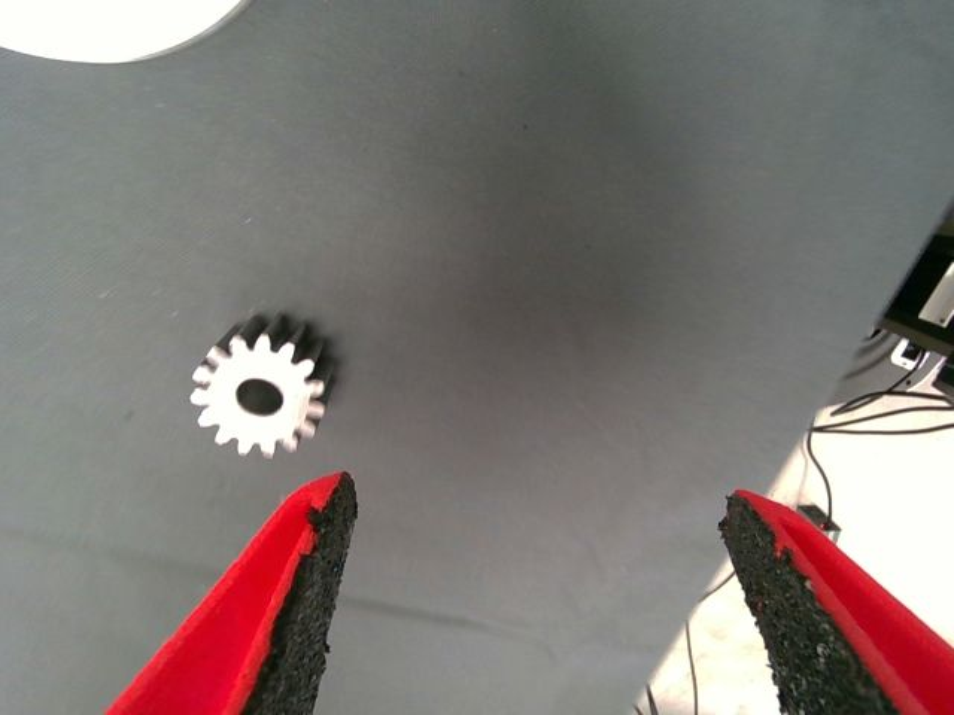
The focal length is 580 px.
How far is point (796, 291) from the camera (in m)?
0.22
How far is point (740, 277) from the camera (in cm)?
21.2
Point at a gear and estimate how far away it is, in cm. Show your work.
Location: (263, 379)
Edges: (255, 443), (264, 317)
Apparent span = √((264 − 255)² + (443 − 317)²) = 126 px
Physical span ≈ 4.3 cm
Depth = focal length × physical span / apparent span = 580 × 4.3 / 126 = 19.8 cm
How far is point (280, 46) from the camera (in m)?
0.17
